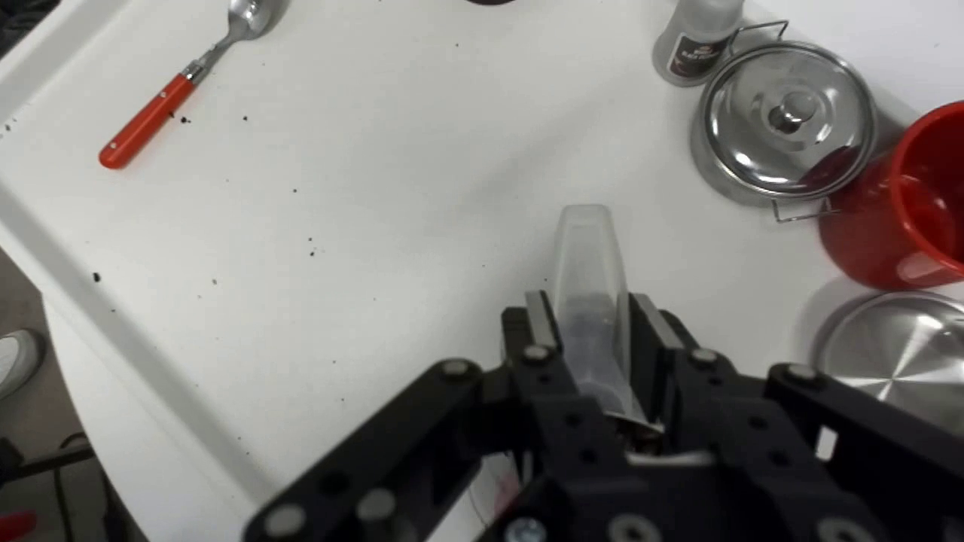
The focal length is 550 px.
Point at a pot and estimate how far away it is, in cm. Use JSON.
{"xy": [785, 121], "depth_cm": 32.3}
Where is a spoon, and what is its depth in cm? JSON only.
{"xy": [129, 138], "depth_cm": 38.9}
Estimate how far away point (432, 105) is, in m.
0.38
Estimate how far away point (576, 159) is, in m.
0.37
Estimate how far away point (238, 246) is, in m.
0.38
